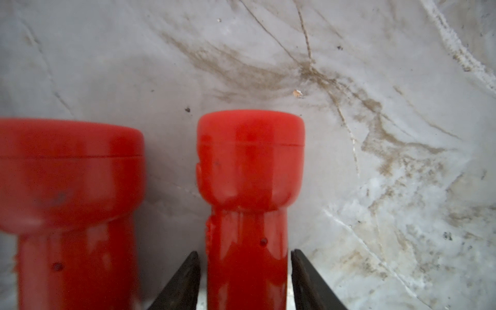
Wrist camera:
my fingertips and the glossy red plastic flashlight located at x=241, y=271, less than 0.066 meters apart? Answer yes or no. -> yes
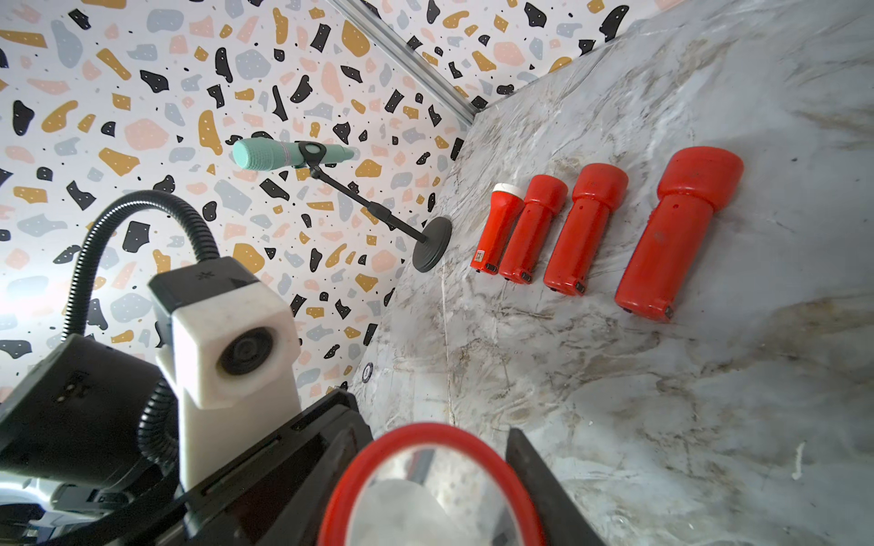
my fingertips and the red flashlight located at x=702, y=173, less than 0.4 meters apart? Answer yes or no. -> yes
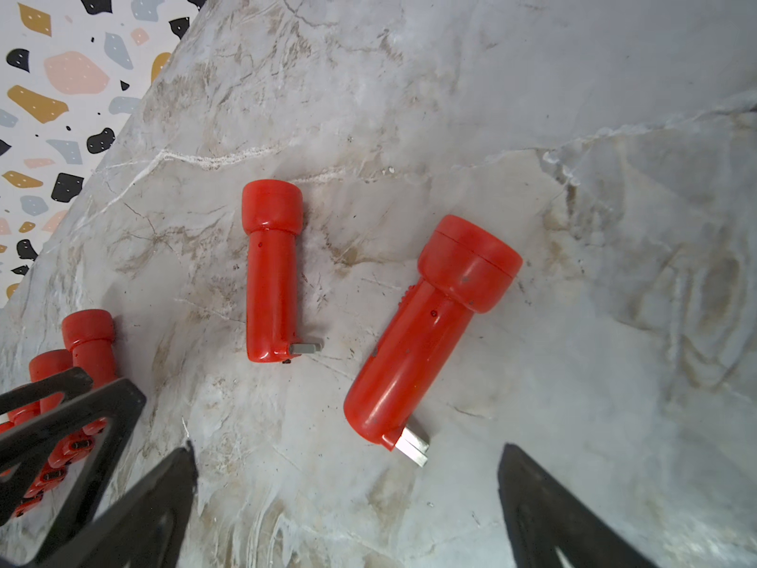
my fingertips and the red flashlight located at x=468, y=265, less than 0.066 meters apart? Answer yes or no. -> no
